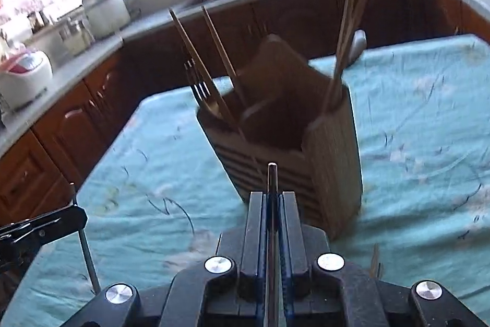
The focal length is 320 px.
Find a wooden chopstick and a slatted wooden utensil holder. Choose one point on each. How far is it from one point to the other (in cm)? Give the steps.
Wooden chopstick: at (242, 97), depth ≈ 35.1 cm
Slatted wooden utensil holder: at (286, 128), depth ≈ 30.8 cm
Difference across the image ≈ 5.6 cm
Depth difference = 35.1 - 30.8 = 4.3 cm
Distance = sqrt(difference across the image^2 + depth difference^2) = sqrt(5.6^2 + 4.3^2) = 7.1 cm
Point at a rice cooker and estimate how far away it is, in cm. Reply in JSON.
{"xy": [19, 81], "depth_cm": 102.2}
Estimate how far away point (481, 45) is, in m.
0.51
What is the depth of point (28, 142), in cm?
94.4
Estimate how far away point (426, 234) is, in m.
0.27
